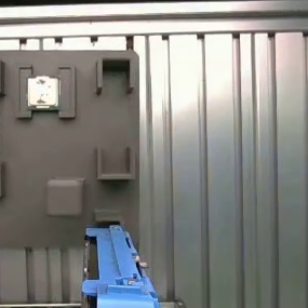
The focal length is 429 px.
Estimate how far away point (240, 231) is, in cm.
48.5
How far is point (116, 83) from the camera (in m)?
0.473
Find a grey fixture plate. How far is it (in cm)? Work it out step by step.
Position in the image: (44, 146)
Endpoints: (44, 50), (47, 246)
Size in the image = √((47 − 44)² + (246 − 50)²) = 196 px
Real size ≈ 21.8 cm
Depth = focal length × real size ÷ size in the image = 429 × 21.8 ÷ 196 = 47.7 cm
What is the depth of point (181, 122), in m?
0.482
